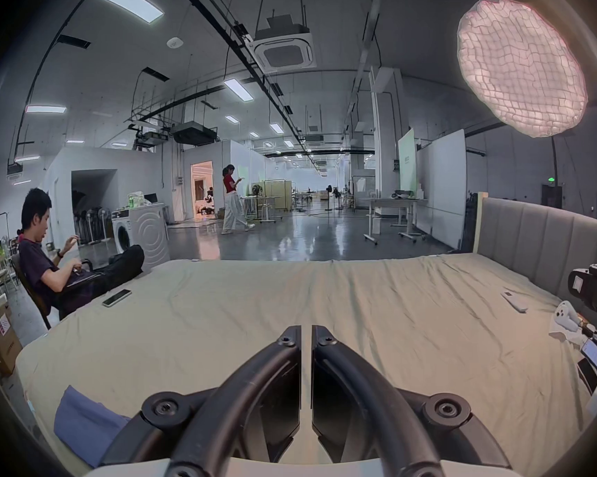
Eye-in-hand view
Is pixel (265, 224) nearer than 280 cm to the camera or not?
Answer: no
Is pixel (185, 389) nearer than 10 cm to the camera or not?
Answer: no
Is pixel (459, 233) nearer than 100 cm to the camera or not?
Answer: no
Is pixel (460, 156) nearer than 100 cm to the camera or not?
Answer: no
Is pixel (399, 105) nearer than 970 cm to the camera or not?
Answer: yes
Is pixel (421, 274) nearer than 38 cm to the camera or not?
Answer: no
